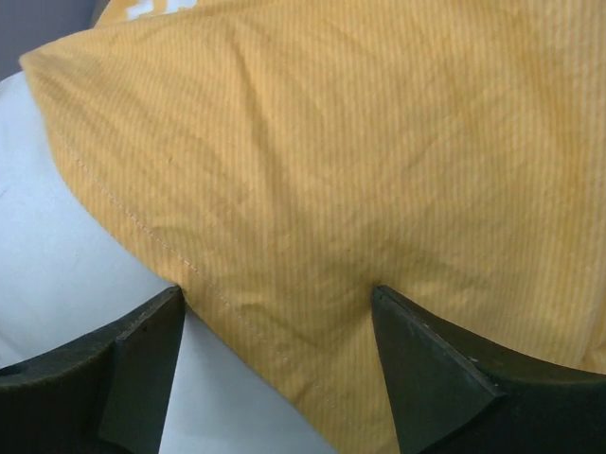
(1) Order the pillow at pixel (16, 227) and the spot at pixel (554, 407) by distance to the camera: which is closest?
Solution: the spot at pixel (554, 407)
(2) How far does the camera sit from the spot at pixel (509, 170)? Use cm.
Solution: 14.0 cm
(3) Find the distance between the spot at pixel (296, 70) and the camera. Use cm.
Solution: 15.1 cm
